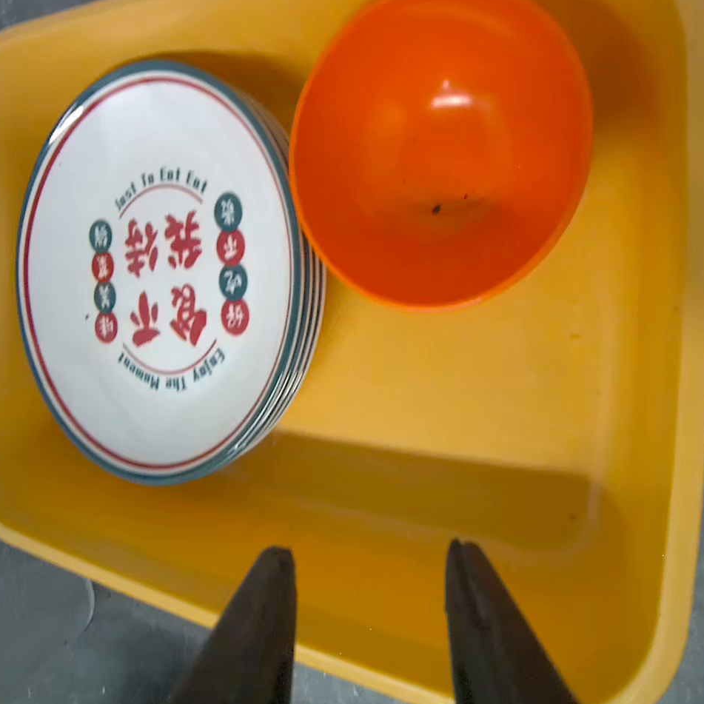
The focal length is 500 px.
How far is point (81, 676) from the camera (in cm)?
34.7
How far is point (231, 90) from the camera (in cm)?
22.6
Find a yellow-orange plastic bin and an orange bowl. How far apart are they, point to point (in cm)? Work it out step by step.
Yellow-orange plastic bin: at (509, 425), depth ≈ 22.4 cm
Orange bowl: at (440, 138), depth ≈ 21.9 cm
Offset in the image plane ≈ 12.4 cm
Depth offset = 22.4 - 21.9 = 0.5 cm
Distance = √(offset in the image plane² + depth offset²) = √(12.4² + 0.5²) = 12.4 cm
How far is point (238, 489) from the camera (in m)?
0.28
